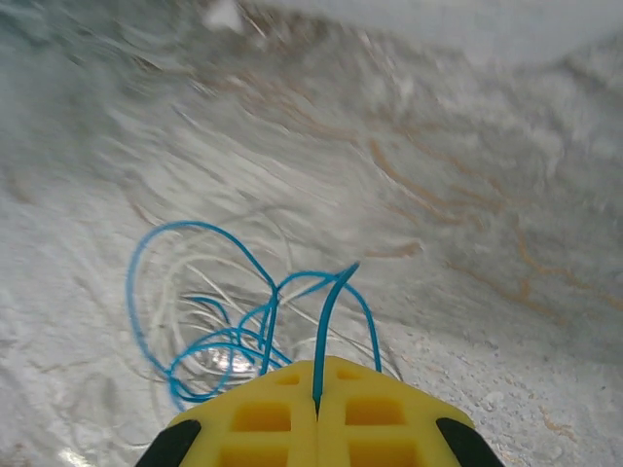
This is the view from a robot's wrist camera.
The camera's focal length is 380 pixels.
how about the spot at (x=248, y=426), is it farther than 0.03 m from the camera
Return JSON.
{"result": true}
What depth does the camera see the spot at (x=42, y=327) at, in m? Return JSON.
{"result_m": 0.223}
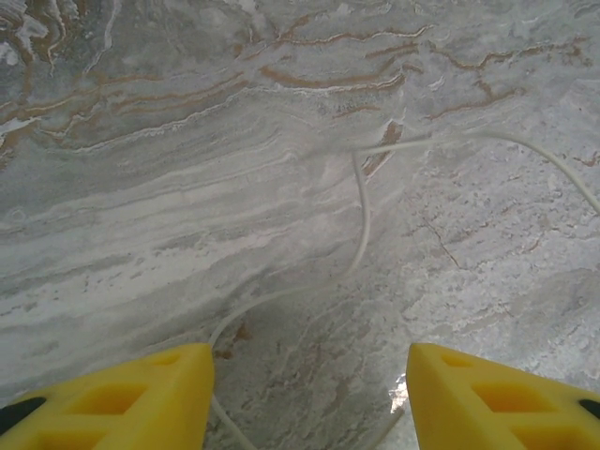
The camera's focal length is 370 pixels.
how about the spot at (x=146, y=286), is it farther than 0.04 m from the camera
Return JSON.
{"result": true}
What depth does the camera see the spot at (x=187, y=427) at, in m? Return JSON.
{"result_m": 0.077}
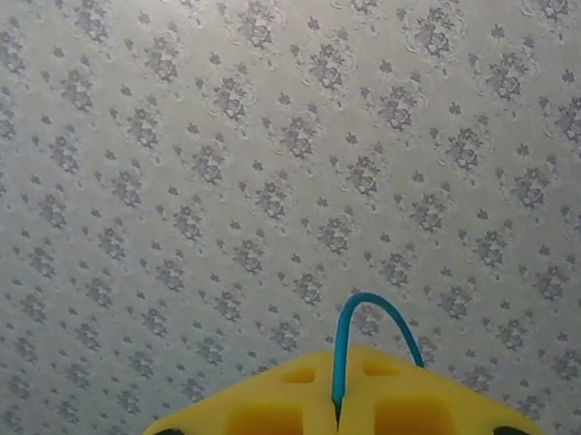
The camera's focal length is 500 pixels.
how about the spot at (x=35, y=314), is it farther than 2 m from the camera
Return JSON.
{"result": false}
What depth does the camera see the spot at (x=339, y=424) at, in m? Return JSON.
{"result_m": 0.066}
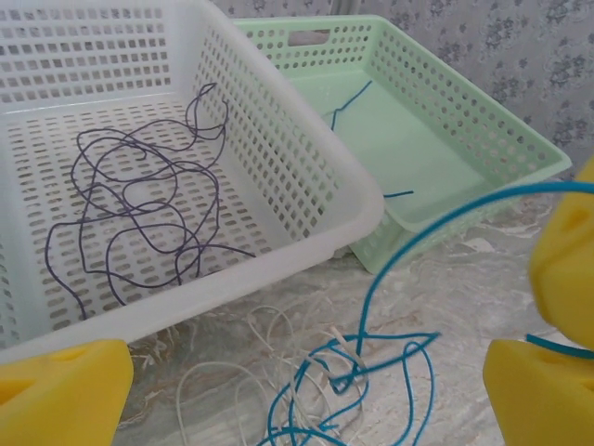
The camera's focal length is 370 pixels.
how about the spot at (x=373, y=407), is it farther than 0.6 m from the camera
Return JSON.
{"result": false}
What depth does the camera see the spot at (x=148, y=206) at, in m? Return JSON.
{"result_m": 0.320}
